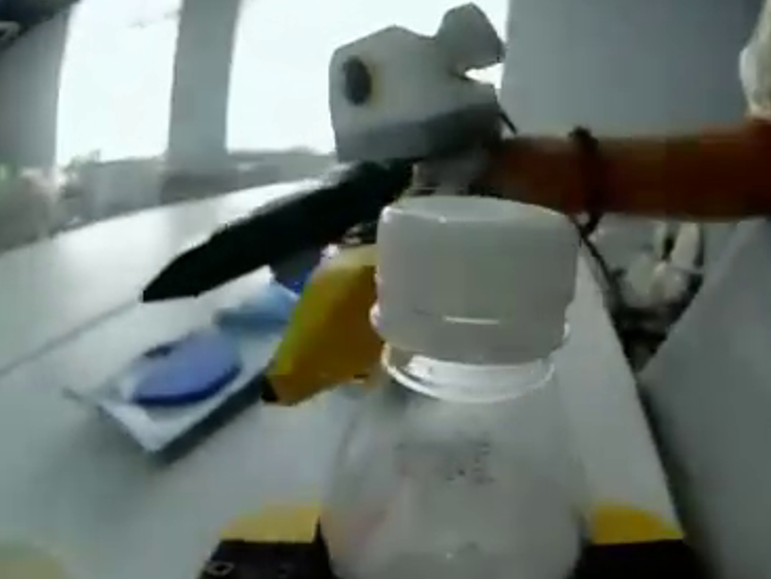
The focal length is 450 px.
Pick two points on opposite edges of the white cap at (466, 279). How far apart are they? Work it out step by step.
Actual size ≈ 3.3 cm
Edge pixels: (377, 274), (573, 286)
Size in the image = √((573 - 377)² + (286 - 274)²) = 196 px
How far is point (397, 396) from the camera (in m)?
0.077
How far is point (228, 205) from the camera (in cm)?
118.4
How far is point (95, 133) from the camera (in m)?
2.699
